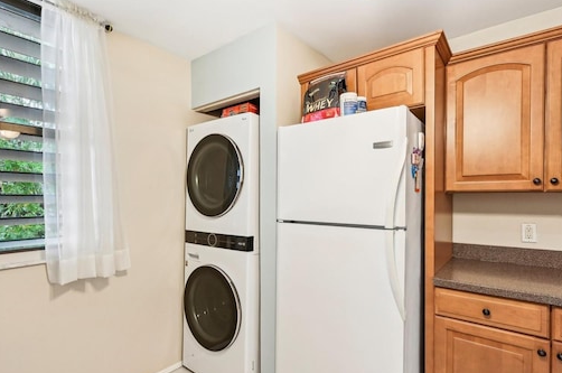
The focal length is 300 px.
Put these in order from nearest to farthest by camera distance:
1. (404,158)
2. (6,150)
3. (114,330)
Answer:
(404,158), (6,150), (114,330)

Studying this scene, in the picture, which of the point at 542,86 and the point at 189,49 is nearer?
the point at 542,86

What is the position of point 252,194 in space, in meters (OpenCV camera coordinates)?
(-0.18, 0.05, 1.98)

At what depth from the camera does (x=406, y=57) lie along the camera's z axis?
1.65 m

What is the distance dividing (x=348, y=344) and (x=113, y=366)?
1573 millimetres

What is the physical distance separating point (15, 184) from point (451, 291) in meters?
2.38

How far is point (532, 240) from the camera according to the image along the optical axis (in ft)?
5.78

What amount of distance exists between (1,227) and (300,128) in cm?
169

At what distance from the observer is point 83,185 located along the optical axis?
1.79 meters

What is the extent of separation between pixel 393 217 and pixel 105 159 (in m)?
1.71

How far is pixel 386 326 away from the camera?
1397 mm

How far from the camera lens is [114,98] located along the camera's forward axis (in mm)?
2081

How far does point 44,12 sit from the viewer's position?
1743mm

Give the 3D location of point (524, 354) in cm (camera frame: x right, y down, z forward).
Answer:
(110, 76, 129)

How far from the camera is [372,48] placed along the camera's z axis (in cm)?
229

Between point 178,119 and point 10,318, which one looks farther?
point 178,119

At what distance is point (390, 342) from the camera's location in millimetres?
1383

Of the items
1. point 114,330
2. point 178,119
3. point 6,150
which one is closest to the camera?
point 6,150

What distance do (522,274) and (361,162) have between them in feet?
3.54

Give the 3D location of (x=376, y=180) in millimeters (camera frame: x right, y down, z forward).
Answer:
(470, -26, 1455)

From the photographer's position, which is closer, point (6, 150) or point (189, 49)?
point (6, 150)

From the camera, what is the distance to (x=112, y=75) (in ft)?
6.81

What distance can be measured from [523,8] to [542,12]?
146mm
